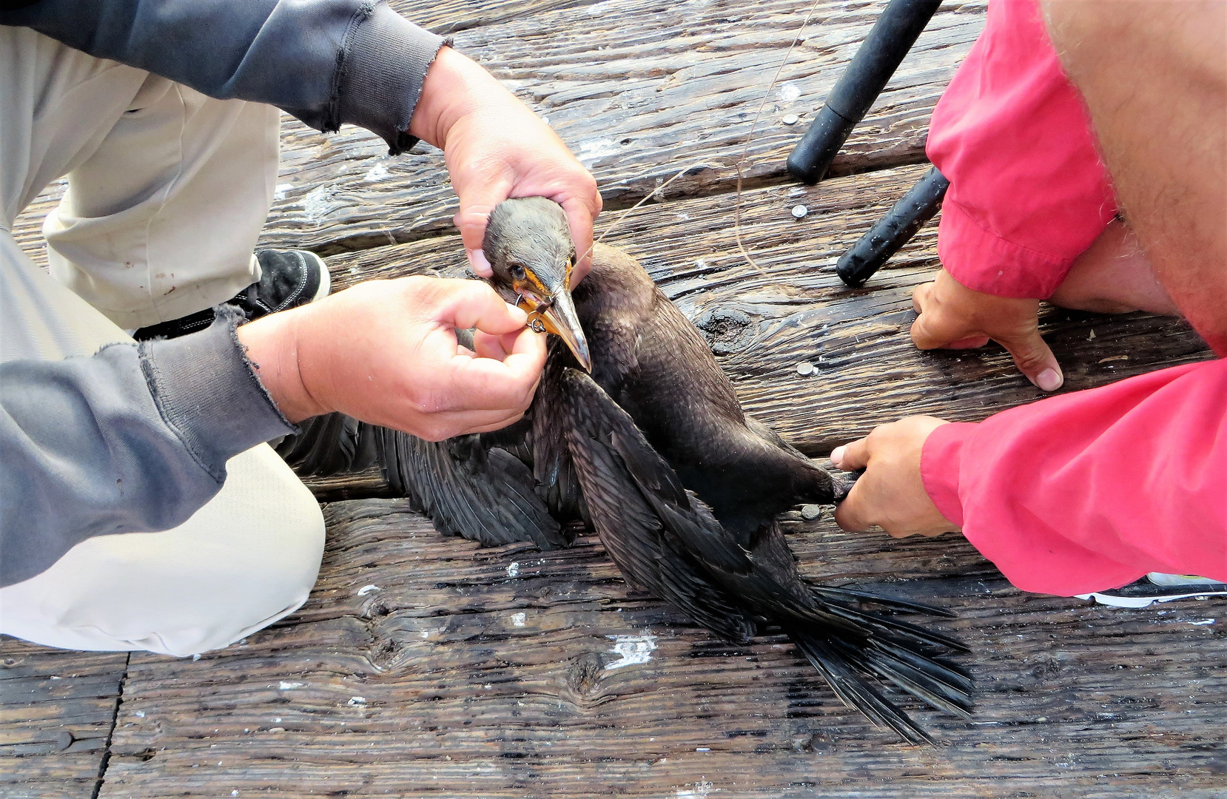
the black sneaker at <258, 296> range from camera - 83.0cm
